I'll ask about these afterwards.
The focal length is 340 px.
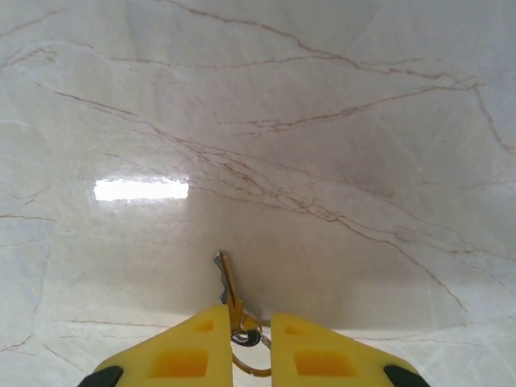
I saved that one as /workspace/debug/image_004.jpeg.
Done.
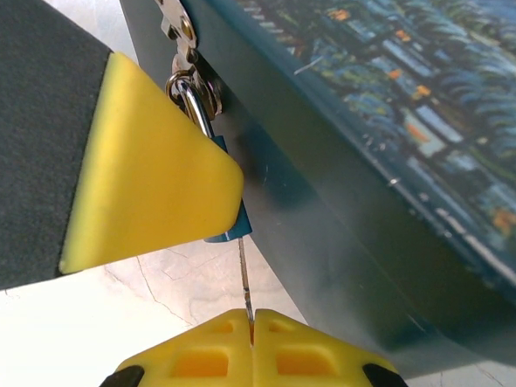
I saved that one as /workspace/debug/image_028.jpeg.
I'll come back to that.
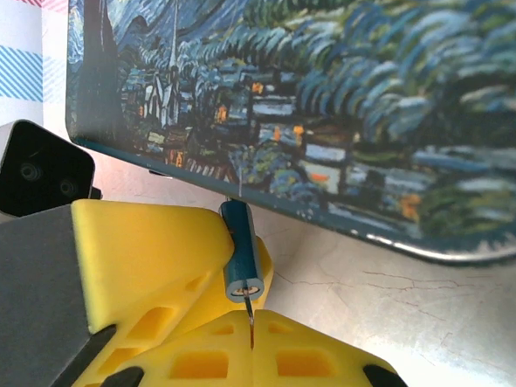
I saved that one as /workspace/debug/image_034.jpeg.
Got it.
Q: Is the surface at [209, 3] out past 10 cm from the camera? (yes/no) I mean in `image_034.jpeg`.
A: No.
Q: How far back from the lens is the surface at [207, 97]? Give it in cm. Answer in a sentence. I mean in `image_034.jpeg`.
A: Seen from the camera, the surface at [207, 97] lies at a depth of 6.9 cm.
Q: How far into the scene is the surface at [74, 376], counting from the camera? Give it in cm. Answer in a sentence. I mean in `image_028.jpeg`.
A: The surface at [74, 376] appears at a camera distance of 14.8 cm.
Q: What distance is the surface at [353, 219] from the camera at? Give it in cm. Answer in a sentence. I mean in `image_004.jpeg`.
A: The z-distance from the camera to the surface at [353, 219] is 8.0 cm.
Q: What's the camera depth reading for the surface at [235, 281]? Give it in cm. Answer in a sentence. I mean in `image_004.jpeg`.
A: The photo places the surface at [235, 281] at a depth of 9.2 cm.
